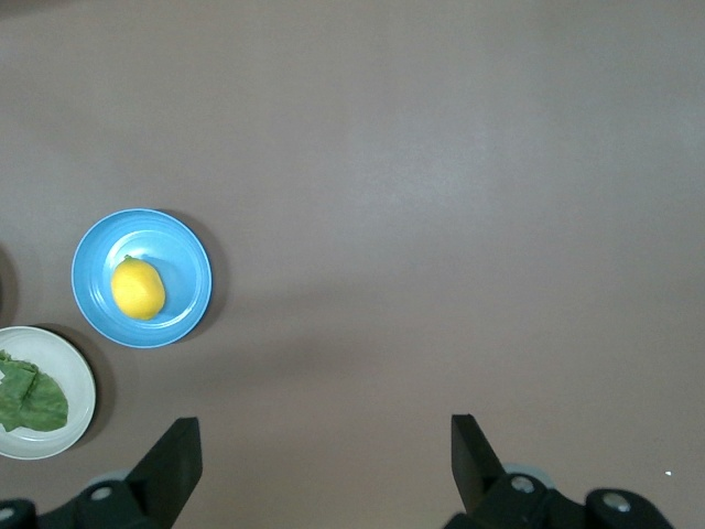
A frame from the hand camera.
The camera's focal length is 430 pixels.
Find the distance between the lemon at pixel (136, 283) and the camera.
[1] 56 cm
[2] 39 cm

[1] 56 cm

Find the real distance, not the image one, between the lemon at pixel (136, 283) and the blue plate at pixel (150, 236).
[1] 4 cm
[2] 8 cm

[2] 8 cm

The blue plate at pixel (150, 236): how wide?
[1] 14 cm
[2] 20 cm

[2] 20 cm

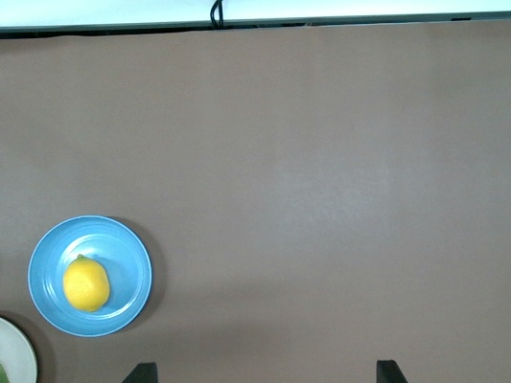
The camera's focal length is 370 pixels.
Find the distance between the blue plate at pixel (95, 236) and the camera.
[1] 33 cm
[2] 62 cm

[2] 62 cm

Find the real distance, not the image one, between the lemon at pixel (84, 280) and the blue plate at pixel (95, 236).
[1] 18 cm
[2] 79 cm
[3] 8 cm
[4] 37 cm

[3] 8 cm

The lemon at pixel (84, 280): how wide?
[1] 11 cm
[2] 8 cm

[2] 8 cm

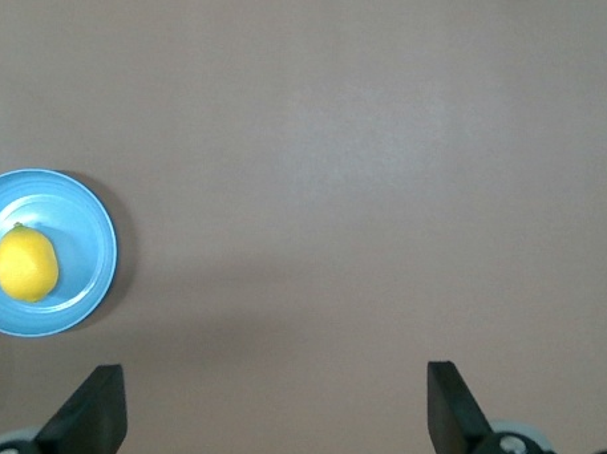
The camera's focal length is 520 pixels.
Find the distance between the blue plate at pixel (40, 199) and the camera.
[1] 126 cm
[2] 255 cm
[3] 517 cm
[4] 62 cm

[4] 62 cm

Find the real distance, not the image one, between the lemon at pixel (25, 260) and the blue plate at pixel (40, 199).
[1] 18 cm
[2] 9 cm
[3] 2 cm
[4] 4 cm

[2] 9 cm

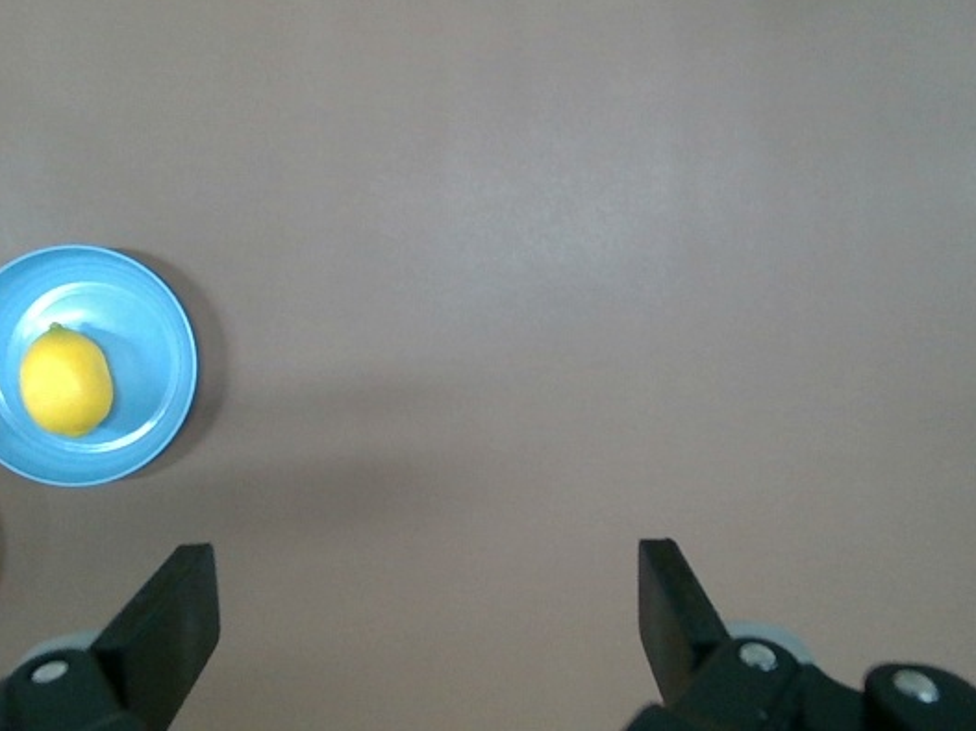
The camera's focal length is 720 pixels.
Find the distance between the lemon at pixel (67, 389) and the camera.
[1] 55 cm
[2] 179 cm
[3] 323 cm
[4] 99 cm

[1] 55 cm

Find the real distance, not the image one, between the lemon at pixel (67, 389) and the blue plate at pixel (95, 291).
[1] 4 cm
[2] 1 cm
[3] 2 cm
[4] 9 cm

[4] 9 cm

